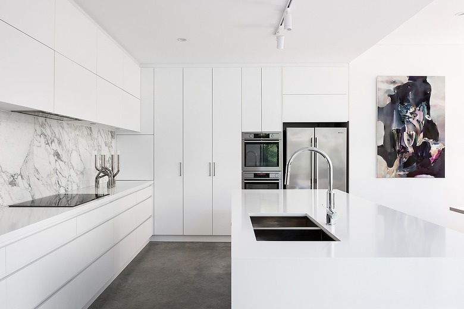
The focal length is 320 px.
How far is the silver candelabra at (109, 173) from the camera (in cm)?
361.3
